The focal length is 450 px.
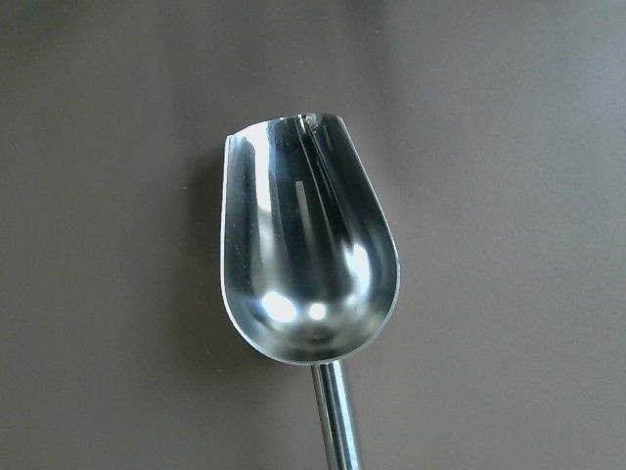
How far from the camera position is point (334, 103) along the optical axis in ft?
0.920

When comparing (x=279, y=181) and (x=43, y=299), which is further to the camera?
(x=43, y=299)

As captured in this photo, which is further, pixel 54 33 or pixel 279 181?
pixel 54 33

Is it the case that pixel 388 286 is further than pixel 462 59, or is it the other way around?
pixel 462 59

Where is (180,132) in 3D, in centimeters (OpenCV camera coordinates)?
(-8.4, -6.4, 28.5)

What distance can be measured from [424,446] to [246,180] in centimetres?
19.7

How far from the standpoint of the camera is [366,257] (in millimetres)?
254

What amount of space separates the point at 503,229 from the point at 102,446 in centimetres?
29.0

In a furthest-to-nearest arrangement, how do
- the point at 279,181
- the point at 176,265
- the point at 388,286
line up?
the point at 176,265 → the point at 279,181 → the point at 388,286

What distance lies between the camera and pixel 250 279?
0.839ft

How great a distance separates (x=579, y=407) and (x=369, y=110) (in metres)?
0.224

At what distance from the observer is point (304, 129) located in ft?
0.875

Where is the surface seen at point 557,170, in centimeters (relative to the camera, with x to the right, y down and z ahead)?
(14.8, -3.8, 27.5)

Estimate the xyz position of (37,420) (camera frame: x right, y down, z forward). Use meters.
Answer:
(-0.180, 0.122, 0.293)

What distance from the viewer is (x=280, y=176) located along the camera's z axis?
0.873 ft

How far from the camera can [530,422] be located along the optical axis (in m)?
0.279

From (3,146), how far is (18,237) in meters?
0.059

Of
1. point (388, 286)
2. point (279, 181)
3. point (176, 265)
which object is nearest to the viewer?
point (388, 286)

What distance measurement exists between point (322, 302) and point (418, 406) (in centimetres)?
9.5

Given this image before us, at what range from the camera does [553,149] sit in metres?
0.275

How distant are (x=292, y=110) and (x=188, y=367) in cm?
17.6

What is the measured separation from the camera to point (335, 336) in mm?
247

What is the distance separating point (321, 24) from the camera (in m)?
0.280
